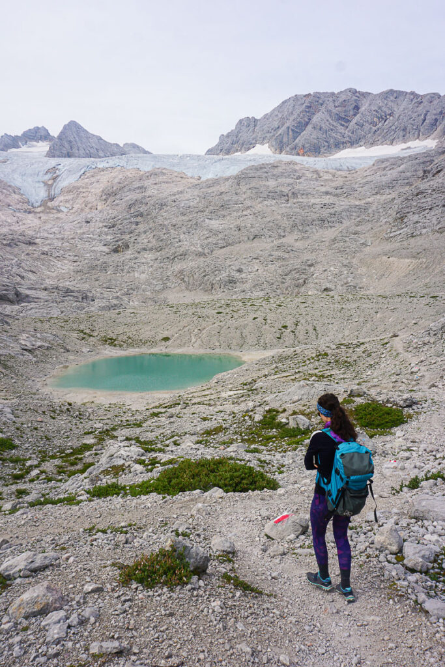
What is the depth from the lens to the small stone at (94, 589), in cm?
637.5
